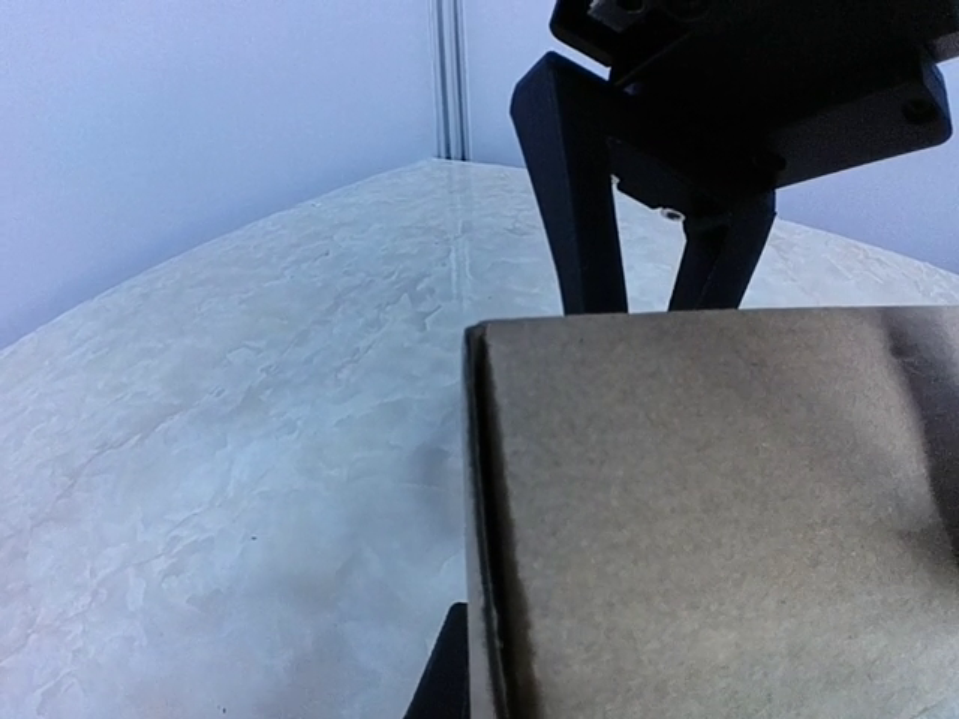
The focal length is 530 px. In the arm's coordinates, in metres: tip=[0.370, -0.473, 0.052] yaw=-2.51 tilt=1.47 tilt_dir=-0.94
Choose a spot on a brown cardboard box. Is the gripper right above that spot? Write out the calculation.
Brown cardboard box: pixel (714, 508)
Spot straight below the gripper: (487, 622)
Offset right in the picture ≈ 0.025 m
Offset up in the picture ≈ -0.020 m, ignoring height (the point only appears above the landing spot because of the viewpoint)
Picture right, in the arm's axes = (cos(yaw), sin(yaw)) = (cos(-2.51), sin(-2.51)) = (-0.807, -0.590)
Picture up, in the arm's axes = (-sin(yaw), cos(yaw)) = (0.590, -0.807)
Move = offset right * picture right + offset up * picture up = 0.025 * (-0.807, -0.590) + (-0.020) * (0.590, -0.807) = (-0.032, 0.001) m
Goal = tip + move = (0.370, -0.473) + (-0.032, 0.001) = (0.338, -0.472) m
Distance to move = sqrt((-0.032)^2 + 0.001^2) = 0.032 m
Lined up (within 0.02 m)? 0.032 >= 0.02, so no
